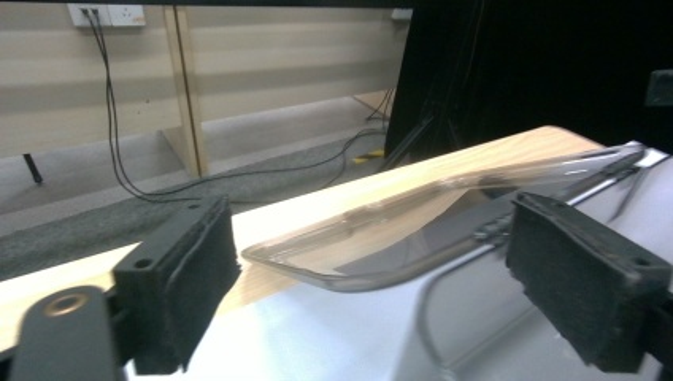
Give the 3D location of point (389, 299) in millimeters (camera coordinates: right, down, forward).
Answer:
(32, 66, 211)

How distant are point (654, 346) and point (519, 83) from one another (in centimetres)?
146.0

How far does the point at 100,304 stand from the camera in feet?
0.212

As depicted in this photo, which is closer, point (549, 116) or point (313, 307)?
point (313, 307)

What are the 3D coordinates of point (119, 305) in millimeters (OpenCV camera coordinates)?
(-44, 23, 69)

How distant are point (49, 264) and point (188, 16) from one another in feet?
2.801

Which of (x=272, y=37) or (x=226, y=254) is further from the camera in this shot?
(x=272, y=37)

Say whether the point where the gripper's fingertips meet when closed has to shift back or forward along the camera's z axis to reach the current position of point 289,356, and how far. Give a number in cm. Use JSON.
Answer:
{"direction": "forward", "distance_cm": 6.2}

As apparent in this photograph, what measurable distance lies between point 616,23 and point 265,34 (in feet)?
3.632

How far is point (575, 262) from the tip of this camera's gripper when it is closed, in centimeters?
5.9

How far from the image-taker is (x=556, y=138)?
49.3 centimetres

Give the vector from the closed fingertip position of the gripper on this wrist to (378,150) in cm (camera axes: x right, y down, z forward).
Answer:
(20.0, -21.6, 164.2)

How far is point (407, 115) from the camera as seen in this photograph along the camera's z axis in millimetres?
1406

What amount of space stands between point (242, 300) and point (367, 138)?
5.514 ft

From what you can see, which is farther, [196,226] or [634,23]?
[634,23]

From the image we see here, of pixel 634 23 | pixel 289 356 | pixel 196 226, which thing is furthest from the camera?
pixel 634 23

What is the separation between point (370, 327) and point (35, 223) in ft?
4.527

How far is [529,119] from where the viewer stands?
51.99 inches

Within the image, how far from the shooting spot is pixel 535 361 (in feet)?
0.618

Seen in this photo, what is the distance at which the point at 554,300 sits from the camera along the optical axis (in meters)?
0.077

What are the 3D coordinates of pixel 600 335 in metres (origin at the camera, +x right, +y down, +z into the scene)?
(0.049, 0.027, 0.064)

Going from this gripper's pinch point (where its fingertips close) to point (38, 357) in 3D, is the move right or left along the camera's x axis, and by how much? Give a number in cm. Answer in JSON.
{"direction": "left", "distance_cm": 5.6}

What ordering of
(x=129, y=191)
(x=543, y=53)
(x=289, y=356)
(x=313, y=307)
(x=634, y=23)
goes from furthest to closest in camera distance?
(x=129, y=191)
(x=543, y=53)
(x=634, y=23)
(x=313, y=307)
(x=289, y=356)

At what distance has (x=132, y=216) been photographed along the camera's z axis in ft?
3.924

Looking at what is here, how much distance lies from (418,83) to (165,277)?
1374 millimetres

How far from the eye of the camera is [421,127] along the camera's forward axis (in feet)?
4.676

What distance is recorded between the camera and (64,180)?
4.281 ft
